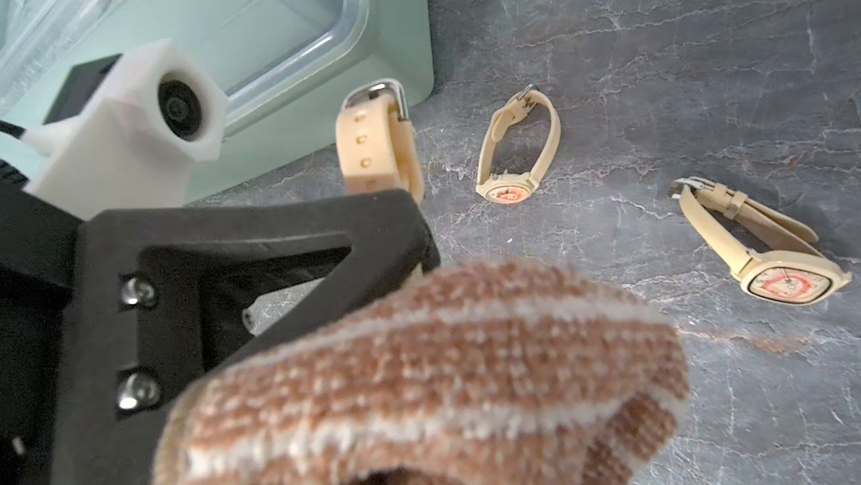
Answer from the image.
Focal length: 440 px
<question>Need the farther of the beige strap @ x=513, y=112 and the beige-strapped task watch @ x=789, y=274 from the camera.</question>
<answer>The beige strap.</answer>
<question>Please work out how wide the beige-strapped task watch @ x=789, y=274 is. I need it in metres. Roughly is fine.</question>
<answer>0.04 metres.</answer>
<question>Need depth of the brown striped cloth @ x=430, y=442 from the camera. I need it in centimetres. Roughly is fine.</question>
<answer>6 centimetres.</answer>
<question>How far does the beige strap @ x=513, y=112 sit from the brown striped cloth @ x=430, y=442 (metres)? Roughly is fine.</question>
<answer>0.28 metres.</answer>
